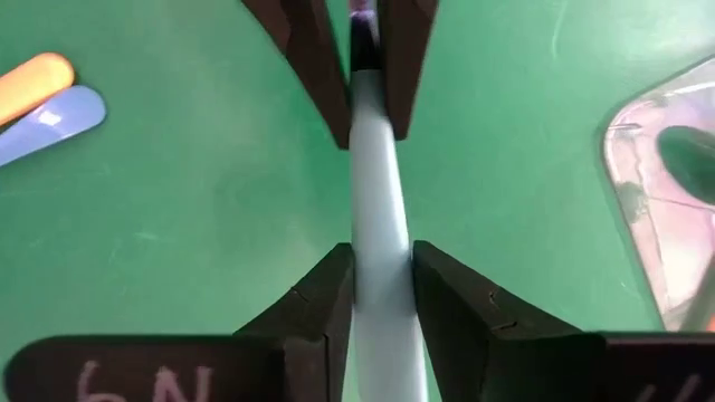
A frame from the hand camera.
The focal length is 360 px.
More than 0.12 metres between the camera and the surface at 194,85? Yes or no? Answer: Yes
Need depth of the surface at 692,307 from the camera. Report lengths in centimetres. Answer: 23.7 centimetres
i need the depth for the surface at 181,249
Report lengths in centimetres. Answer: 19.8 centimetres
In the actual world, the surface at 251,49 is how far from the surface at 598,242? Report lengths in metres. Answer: 0.234 metres
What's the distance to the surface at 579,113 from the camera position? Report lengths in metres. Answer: 0.211 metres
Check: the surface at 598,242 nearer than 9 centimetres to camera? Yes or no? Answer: No
